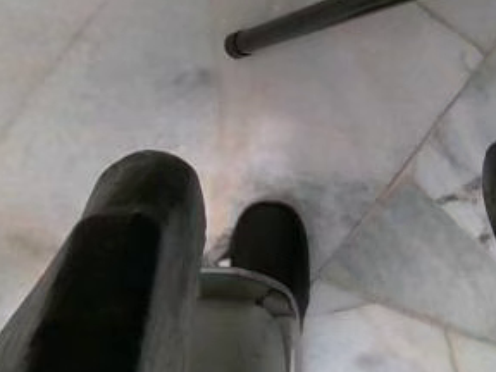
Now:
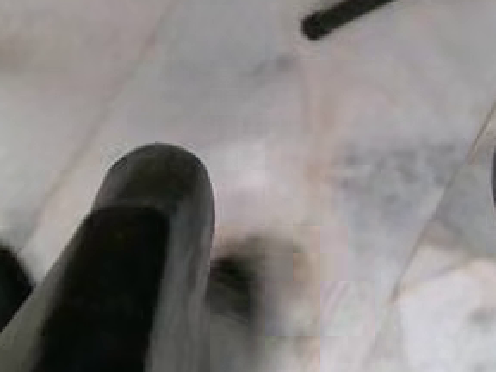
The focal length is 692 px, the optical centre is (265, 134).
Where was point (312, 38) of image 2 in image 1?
[236, 56]
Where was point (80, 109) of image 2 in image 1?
out of view
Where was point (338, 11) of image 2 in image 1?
[255, 35]
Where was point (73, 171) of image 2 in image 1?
out of view
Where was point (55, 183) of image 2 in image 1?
out of view
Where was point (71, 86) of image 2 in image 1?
out of view
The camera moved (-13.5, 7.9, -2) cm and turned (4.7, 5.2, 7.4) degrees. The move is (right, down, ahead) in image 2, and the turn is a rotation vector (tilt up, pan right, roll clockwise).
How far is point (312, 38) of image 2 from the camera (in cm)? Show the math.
Match in image 1: (236, 56)
Lens distortion: small
Corrected for the turn = (236, 56) rotated by (-4.7, -5.2, -7.4) degrees = (167, 121)
Parallax in x = 167 − 312 = -145 px
Pixels from centre = 167 − 265 = -98 px
Depth = (focal length × move right − pixels from centre × move ahead) ÷ parallax = (692 × (-13.5) − (-98) × (-2)) ÷ (-145) = (-9342 − 196) ÷ (-145) = -9538 ÷ (-145) = 65.8 cm
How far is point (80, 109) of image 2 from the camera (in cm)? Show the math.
Match in image 1: out of view, so can't triangulate
Depth ≈ 64.6 cm
